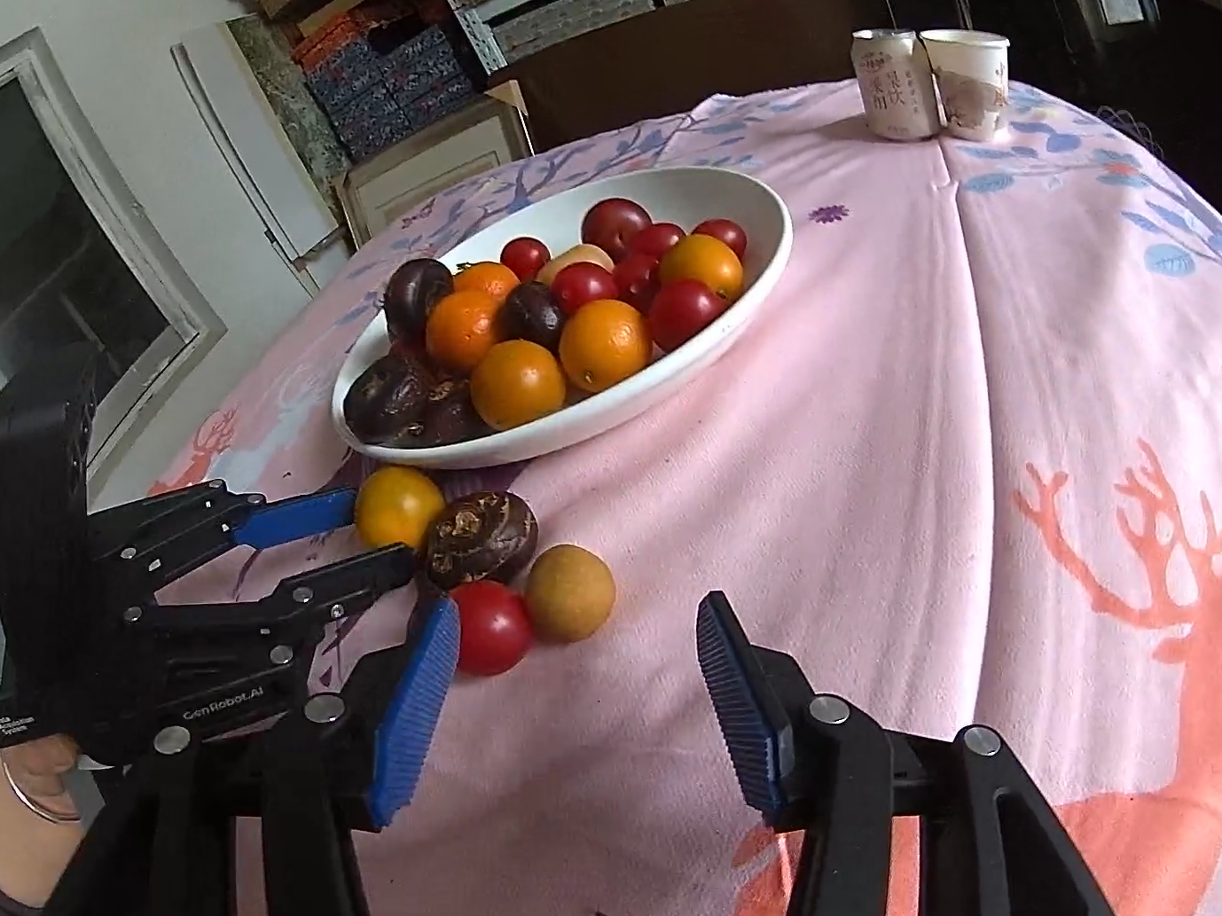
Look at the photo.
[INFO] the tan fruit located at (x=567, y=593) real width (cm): 2.7
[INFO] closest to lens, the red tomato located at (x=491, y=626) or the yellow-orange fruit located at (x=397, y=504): red tomato
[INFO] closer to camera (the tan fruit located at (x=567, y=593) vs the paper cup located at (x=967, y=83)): tan fruit
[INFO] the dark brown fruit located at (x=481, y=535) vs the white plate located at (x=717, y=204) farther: white plate
